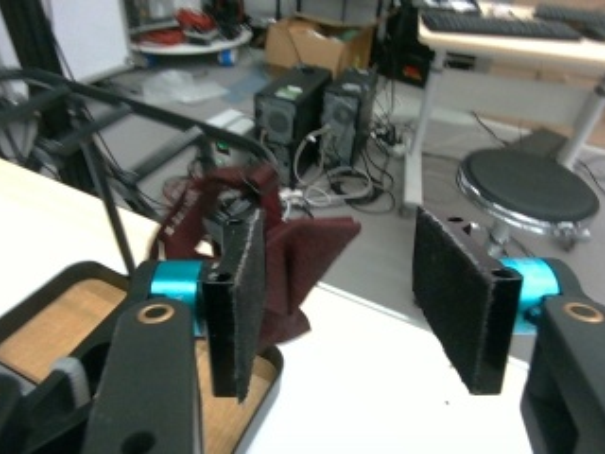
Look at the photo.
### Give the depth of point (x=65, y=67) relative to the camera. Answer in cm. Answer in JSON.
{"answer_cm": 118}

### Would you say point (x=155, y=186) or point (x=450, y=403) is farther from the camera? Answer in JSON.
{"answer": "point (x=155, y=186)"}

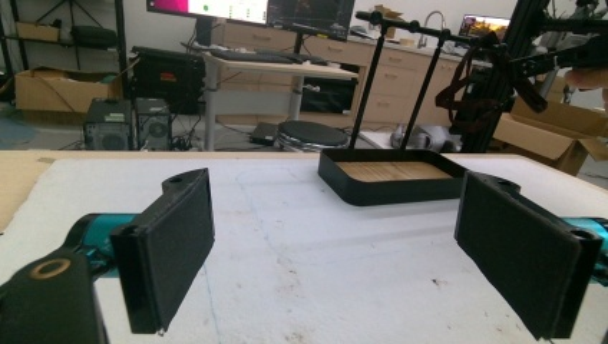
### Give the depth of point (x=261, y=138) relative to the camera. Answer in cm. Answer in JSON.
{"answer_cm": 191}

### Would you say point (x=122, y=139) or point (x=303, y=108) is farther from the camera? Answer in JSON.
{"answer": "point (x=303, y=108)"}

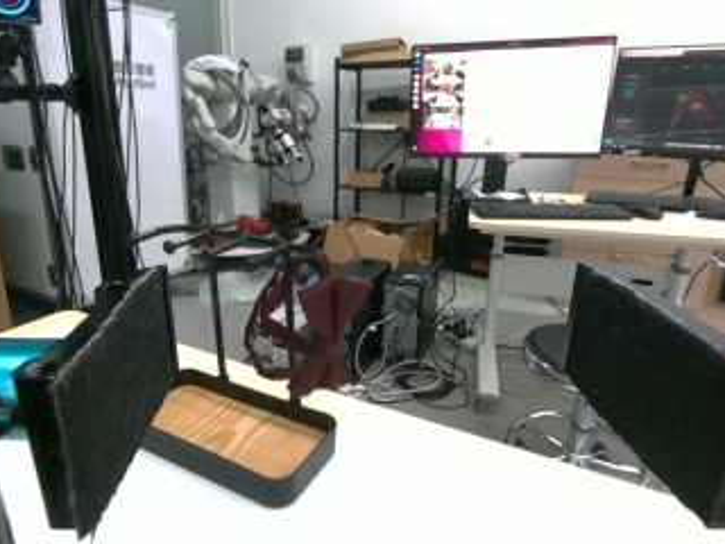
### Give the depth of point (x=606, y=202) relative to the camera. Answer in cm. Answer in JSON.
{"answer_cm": 166}

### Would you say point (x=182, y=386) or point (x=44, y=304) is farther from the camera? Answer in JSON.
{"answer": "point (x=44, y=304)"}

